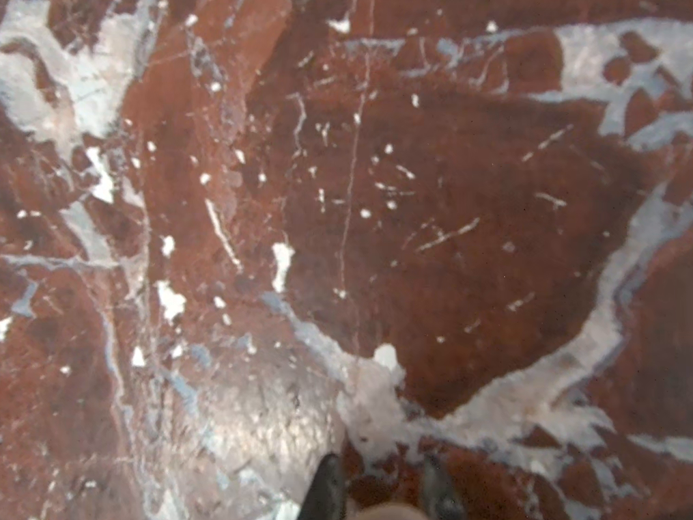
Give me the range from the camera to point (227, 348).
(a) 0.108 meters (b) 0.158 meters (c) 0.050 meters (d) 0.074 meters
(a)
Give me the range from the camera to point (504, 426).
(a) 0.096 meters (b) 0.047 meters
(a)
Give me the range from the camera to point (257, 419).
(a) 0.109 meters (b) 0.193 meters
(a)
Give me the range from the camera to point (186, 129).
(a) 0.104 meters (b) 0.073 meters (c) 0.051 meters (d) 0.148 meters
(a)
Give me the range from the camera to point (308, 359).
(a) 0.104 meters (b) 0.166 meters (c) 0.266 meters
(a)
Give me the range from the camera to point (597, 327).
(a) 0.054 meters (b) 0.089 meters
(b)
